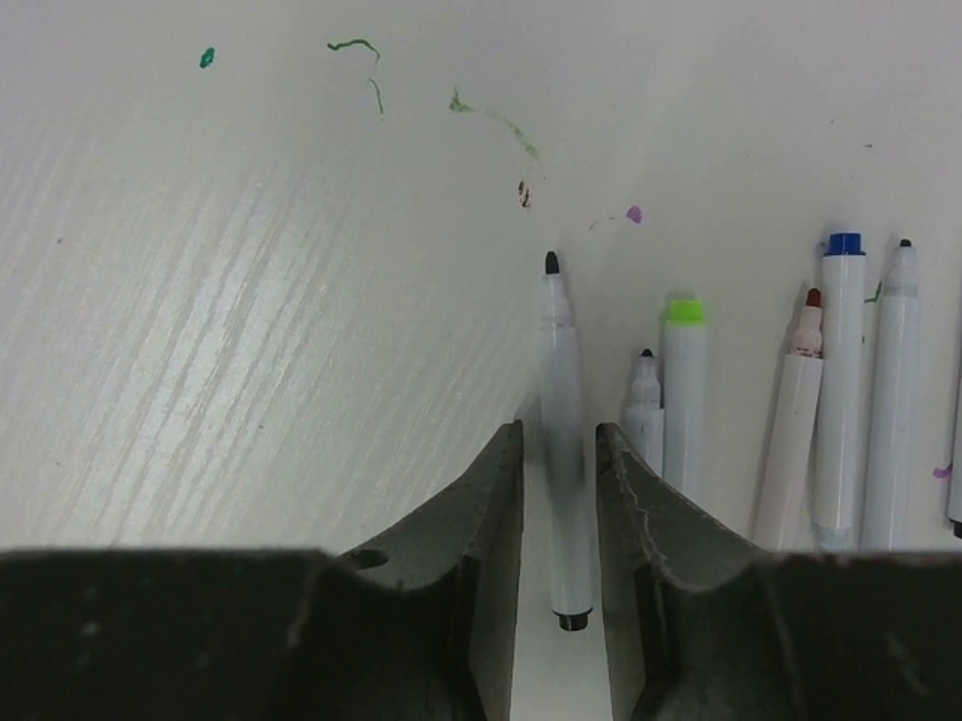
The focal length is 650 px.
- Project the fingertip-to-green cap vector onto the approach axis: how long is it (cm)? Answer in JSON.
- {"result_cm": 2.4}
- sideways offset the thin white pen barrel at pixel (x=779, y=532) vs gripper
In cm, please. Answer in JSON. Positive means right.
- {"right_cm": 5.4}
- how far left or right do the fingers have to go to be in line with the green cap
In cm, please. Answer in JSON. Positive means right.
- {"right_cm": 3.0}
